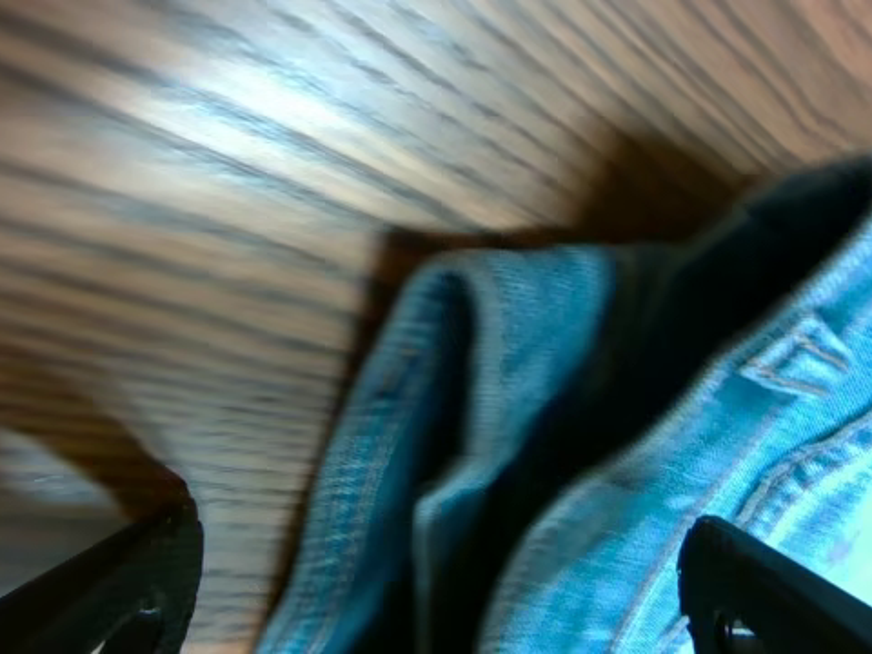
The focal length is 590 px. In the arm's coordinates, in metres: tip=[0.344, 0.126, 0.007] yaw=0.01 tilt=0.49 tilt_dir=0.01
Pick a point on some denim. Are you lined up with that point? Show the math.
Denim: pixel (758, 375)
Going straight down, the gripper lands at: (409, 496)
Offset right in the picture ≈ 0.043 m
Offset up in the picture ≈ 0.028 m
Picture right, in the arm's axes = (cos(yaw), sin(yaw)) = (cos(0.01), sin(0.01)) = (1.000, 0.010)
Picture up, in the arm's axes = (-sin(yaw), cos(yaw)) = (-0.010, 1.000)
Move = offset right × picture right + offset up × picture up = 0.043 × (1.000, 0.010) + 0.028 × (-0.010, 1.000) = (0.043, 0.028) m
New position = tip + move = (0.344, 0.126) + (0.043, 0.028) = (0.387, 0.154) m
Length of the move = √(0.043² + 0.028²) = 0.051 m
Lined up (within 0.02 m)? 0.051 ≥ 0.02, so no
